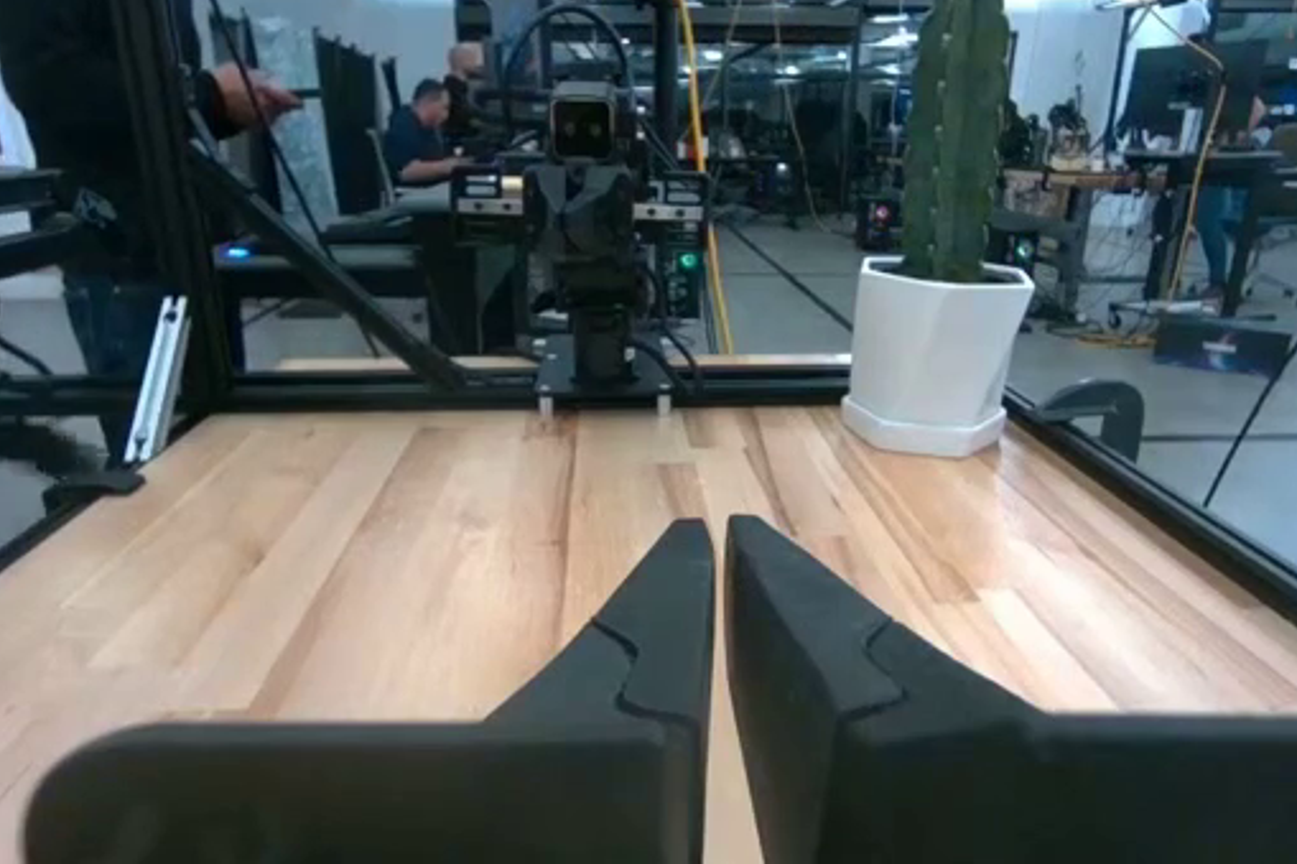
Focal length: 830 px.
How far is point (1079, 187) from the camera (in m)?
4.99
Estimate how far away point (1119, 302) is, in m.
4.75
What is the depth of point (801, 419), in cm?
74.2
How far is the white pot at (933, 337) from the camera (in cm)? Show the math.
True span ≈ 13.4 cm
Edge pixels: (926, 452), (946, 285)
Span in the image = √((946 − 926)² + (452 − 285)²) = 168 px
Depth = focal length × true span ÷ span in the image = 830 × 13.4 ÷ 168 = 66.2 cm
